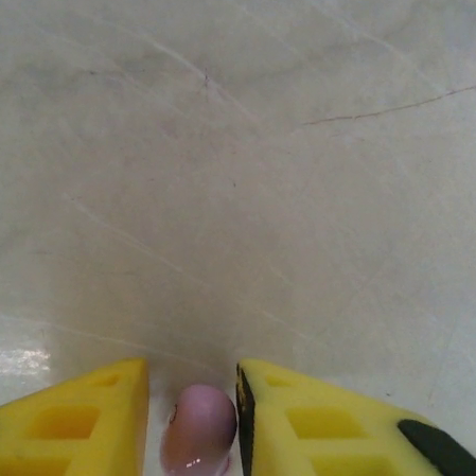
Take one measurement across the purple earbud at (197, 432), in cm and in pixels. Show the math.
Actual span: about 1.4 cm
Endpoints: (167, 427), (234, 438)
Span in pixels = sqrt((234 - 167)^2 + (438 - 427)^2) = 68 px
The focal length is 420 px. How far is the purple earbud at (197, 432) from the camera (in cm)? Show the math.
Distance from the camera = focal length * actual span / span in pixels = 420 * 1.4 / 68 = 8.6 cm
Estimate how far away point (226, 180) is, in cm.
8.4
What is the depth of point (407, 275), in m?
0.093
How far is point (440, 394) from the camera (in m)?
0.103
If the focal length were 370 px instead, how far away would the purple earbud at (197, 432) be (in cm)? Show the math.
Distance from the camera = focal length * actual span / span in pixels = 370 * 1.4 / 68 = 7.6 cm
